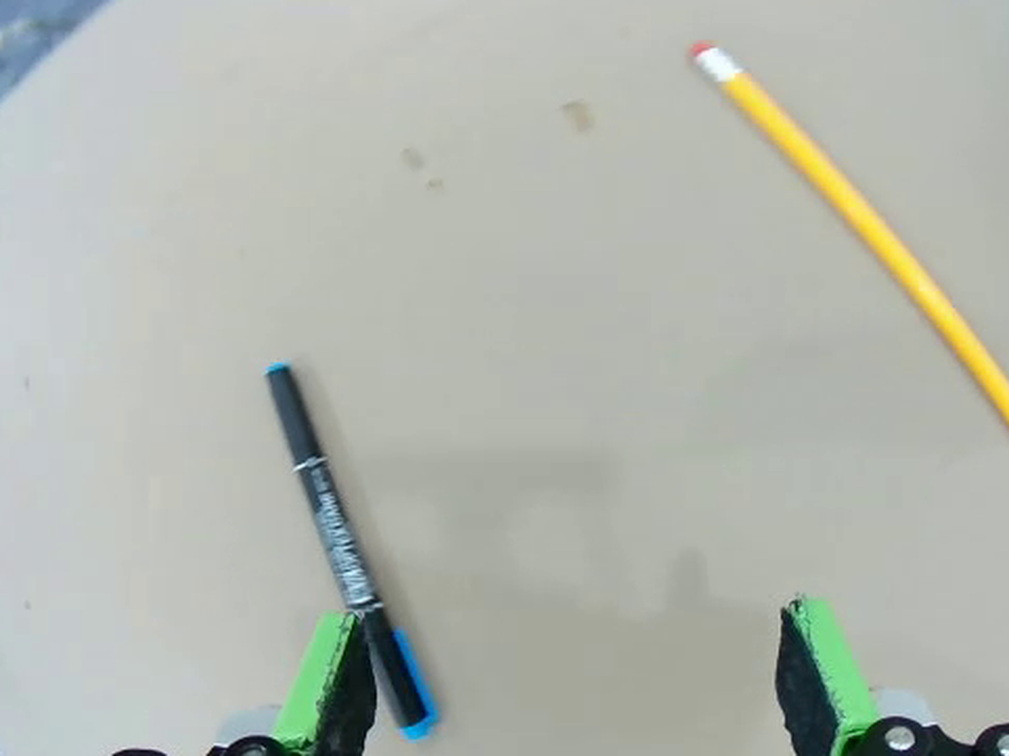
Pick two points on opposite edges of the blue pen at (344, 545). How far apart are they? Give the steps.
Real size ≈ 13.4 cm
Edges: (268, 368), (426, 736)
Size in the image = √((426 − 268)² + (736 − 368)²) = 400 px
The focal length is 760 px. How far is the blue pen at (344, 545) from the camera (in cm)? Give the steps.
Depth = focal length × real size ÷ size in the image = 760 × 13.4 ÷ 400 = 25.5 cm
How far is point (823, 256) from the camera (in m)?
0.23
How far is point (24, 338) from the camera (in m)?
0.26
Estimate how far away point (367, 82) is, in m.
0.25
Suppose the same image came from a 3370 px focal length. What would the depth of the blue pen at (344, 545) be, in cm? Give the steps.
Depth = focal length × real size ÷ size in the image = 3370 × 13.4 ÷ 400 = 112.9 cm
